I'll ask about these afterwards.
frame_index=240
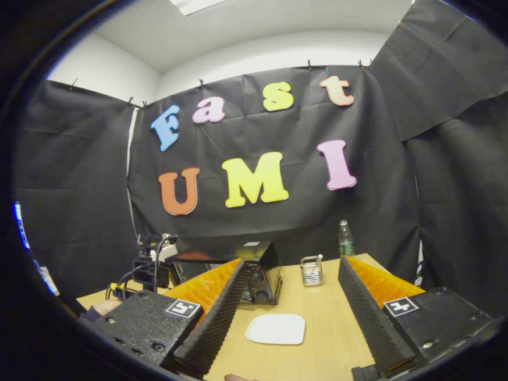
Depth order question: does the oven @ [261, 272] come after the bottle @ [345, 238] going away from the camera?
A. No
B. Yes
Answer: A.
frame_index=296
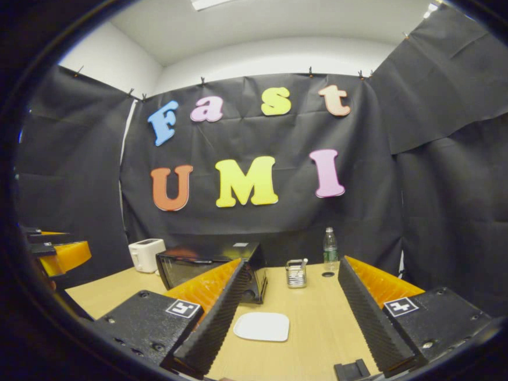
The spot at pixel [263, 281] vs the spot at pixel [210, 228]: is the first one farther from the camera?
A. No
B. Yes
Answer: A.
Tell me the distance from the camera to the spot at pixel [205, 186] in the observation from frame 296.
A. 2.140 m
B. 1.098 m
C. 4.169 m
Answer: B.
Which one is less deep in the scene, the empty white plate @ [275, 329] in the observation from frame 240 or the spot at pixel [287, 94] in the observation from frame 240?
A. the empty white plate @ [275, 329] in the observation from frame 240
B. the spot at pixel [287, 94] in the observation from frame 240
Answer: A.
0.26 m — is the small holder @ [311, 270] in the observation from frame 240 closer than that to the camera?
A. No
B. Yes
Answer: A.
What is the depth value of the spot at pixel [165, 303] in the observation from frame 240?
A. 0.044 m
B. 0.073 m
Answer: B.
